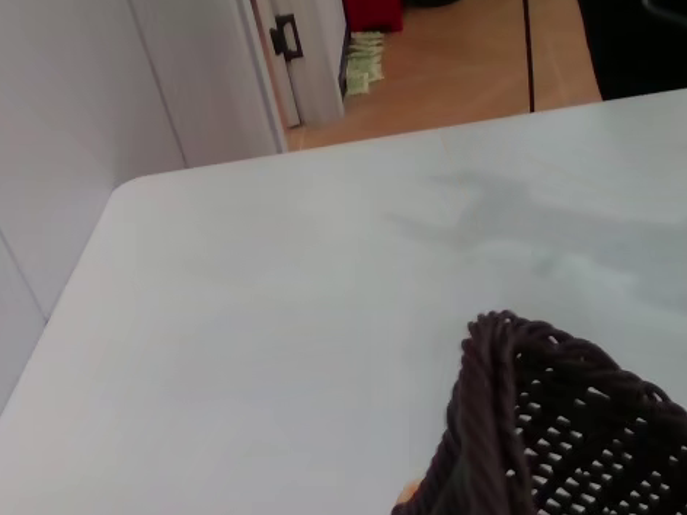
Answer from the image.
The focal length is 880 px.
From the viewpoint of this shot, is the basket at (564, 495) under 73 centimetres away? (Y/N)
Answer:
Y
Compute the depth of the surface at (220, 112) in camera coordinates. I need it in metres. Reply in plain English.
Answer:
The depth of the surface at (220, 112) is 1.310 metres.
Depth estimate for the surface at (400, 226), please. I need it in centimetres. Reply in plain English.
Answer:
The camera is separated from the surface at (400, 226) by 71.6 centimetres.
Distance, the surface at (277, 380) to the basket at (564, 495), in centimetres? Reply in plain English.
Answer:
The straight-line distance between the surface at (277, 380) and the basket at (564, 495) is 24.3 centimetres.
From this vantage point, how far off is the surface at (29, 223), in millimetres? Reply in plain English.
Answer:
From where the picture was taken, the surface at (29, 223) is about 684 millimetres away.
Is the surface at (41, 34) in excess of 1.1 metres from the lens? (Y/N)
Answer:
N
